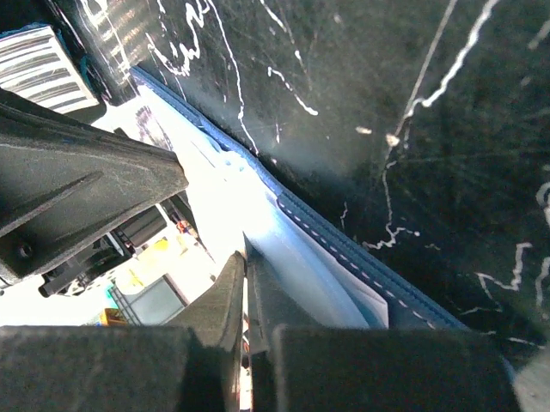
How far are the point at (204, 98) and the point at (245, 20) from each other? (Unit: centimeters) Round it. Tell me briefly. Somewhere around 5cm.
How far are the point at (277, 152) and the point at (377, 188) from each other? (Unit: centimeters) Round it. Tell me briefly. Somewhere around 3cm.
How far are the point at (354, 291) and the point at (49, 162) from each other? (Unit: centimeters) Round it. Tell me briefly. Somewhere around 12cm.
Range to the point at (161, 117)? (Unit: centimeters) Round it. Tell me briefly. I'd say 15cm.
